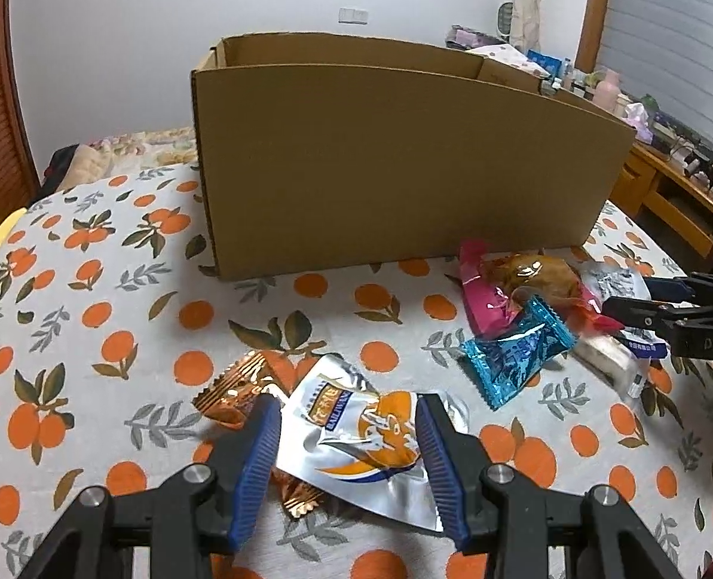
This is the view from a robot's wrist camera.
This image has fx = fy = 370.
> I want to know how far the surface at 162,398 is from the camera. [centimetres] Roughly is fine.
It's roughly 15 cm from the lens.
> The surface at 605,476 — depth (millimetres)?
About 133 mm.
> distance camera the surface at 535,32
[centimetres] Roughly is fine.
Estimated at 152 cm.
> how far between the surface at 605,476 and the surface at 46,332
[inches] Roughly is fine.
About 13 in, straight-line.
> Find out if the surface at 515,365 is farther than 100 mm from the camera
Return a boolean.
true
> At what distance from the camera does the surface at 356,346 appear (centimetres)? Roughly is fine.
Roughly 18 cm from the viewpoint.
